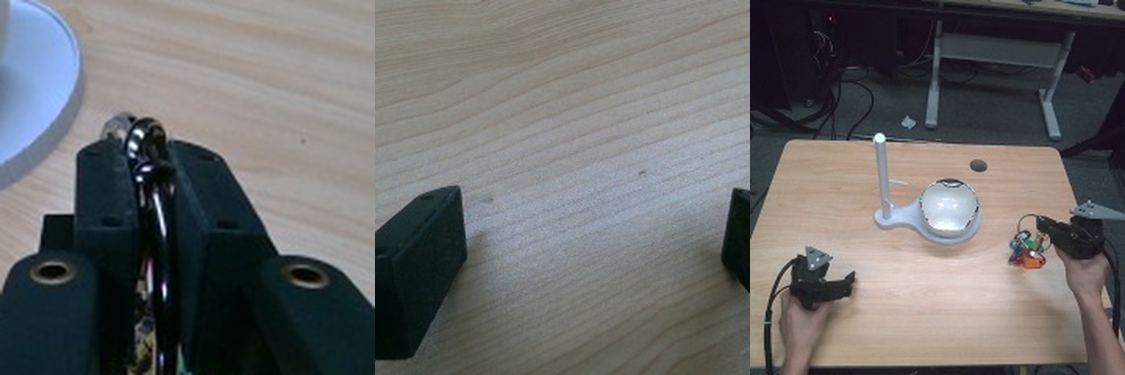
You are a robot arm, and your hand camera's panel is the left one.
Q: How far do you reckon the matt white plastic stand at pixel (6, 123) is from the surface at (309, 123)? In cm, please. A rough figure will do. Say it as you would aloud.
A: Fifteen centimetres.
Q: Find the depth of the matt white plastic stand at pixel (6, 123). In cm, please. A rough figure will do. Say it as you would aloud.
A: Twenty-six centimetres.
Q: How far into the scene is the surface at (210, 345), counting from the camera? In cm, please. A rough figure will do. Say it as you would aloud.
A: Eight centimetres.
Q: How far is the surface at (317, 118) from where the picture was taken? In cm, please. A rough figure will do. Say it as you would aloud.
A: Twenty-nine centimetres.
